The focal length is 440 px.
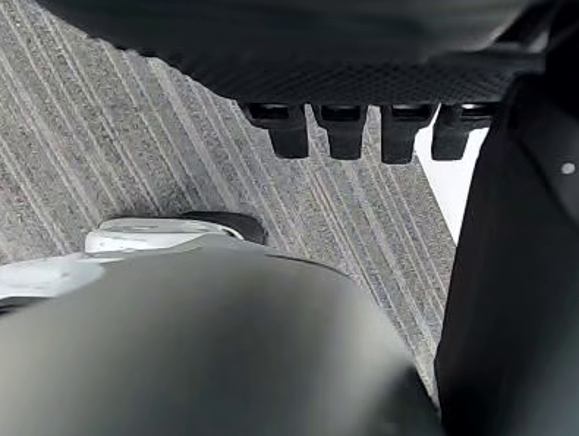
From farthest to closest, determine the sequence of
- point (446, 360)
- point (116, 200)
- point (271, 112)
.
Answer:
point (116, 200)
point (271, 112)
point (446, 360)

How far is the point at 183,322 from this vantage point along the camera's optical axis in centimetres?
8.2

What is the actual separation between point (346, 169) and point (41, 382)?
0.571 meters

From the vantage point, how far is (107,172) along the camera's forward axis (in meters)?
0.606

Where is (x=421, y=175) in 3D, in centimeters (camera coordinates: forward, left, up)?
(63.1, -19.8, 6.4)

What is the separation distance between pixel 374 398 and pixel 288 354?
16 millimetres

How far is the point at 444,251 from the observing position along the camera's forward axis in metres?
0.636

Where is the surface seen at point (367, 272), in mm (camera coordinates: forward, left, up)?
(629, -115, -80)

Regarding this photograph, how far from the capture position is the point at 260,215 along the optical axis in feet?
2.029

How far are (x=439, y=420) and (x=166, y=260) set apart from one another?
73 mm

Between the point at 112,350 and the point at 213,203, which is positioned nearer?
the point at 112,350

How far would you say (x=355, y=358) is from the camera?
7.2 cm

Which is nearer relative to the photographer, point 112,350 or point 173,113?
point 112,350

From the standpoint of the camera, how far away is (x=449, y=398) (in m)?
0.060

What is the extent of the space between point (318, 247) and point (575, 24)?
1.908ft

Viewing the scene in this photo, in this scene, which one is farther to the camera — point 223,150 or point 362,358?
point 223,150

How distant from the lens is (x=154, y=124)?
60.8 cm

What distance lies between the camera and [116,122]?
605mm

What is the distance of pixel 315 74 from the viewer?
0.077 m

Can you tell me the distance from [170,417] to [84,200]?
589 millimetres

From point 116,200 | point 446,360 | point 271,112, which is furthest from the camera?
point 116,200

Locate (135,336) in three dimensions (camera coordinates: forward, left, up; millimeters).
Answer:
(80, 25, -20)

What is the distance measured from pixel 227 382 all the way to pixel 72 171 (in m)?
0.594
